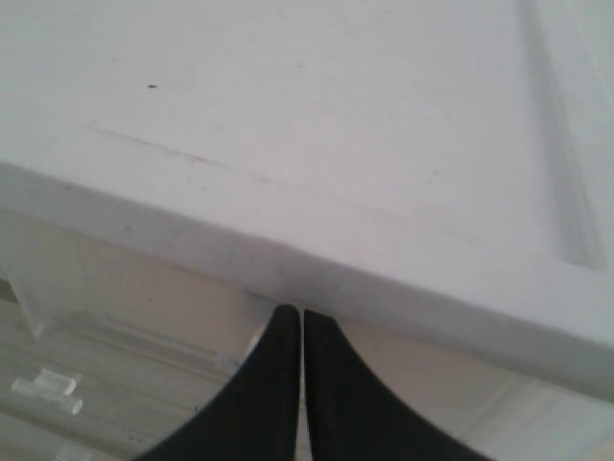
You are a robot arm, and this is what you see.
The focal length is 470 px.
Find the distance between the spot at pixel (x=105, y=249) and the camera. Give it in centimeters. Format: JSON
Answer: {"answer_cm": 13.3}
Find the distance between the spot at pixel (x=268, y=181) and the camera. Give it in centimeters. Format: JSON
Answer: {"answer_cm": 11.2}
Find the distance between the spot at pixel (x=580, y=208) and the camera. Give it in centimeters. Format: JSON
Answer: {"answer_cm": 12.5}
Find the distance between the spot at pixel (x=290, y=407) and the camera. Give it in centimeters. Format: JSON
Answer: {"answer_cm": 7.4}
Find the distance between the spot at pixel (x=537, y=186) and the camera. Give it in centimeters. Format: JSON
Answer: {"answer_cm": 13.6}
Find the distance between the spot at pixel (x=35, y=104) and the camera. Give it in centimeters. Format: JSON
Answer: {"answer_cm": 13.0}
